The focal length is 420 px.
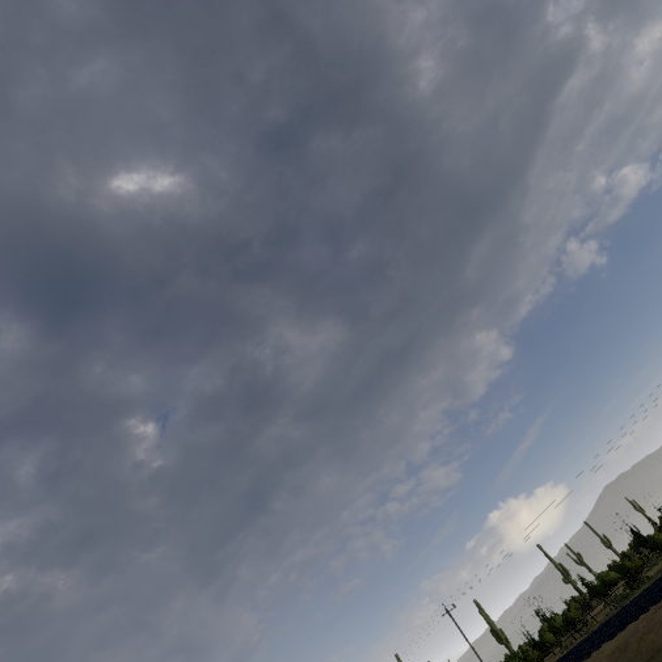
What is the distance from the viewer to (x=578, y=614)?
3851 cm

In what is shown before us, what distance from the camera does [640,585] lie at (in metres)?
29.5

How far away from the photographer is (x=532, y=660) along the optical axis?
111 feet

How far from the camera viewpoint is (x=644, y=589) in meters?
26.6
